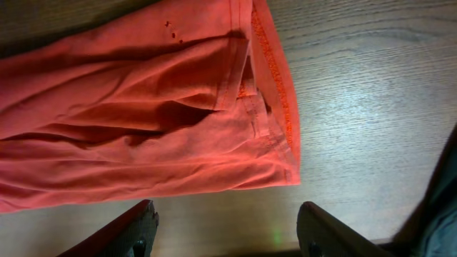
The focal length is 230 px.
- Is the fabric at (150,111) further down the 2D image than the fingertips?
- No.
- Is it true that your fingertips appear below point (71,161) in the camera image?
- Yes.
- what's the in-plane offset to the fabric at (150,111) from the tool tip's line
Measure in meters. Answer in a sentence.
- Adjust 0.067 metres left and 0.000 metres up.
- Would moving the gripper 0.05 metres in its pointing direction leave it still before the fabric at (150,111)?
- yes
